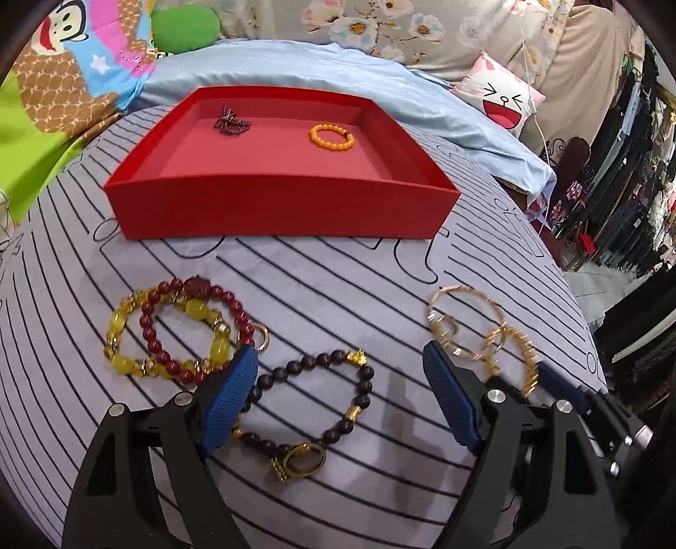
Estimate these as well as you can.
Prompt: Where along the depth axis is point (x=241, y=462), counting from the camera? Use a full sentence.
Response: From the lens, point (x=241, y=462) is about 0.089 metres away.

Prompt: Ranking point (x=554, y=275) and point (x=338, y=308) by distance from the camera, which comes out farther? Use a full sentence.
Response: Between point (x=554, y=275) and point (x=338, y=308), the object deeper in the scene is point (x=554, y=275).

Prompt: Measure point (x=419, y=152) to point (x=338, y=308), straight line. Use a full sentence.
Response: The distance of point (x=419, y=152) from point (x=338, y=308) is about 0.160 metres.

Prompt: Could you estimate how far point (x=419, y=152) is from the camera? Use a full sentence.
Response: Point (x=419, y=152) lies at roughly 0.209 metres from the camera.

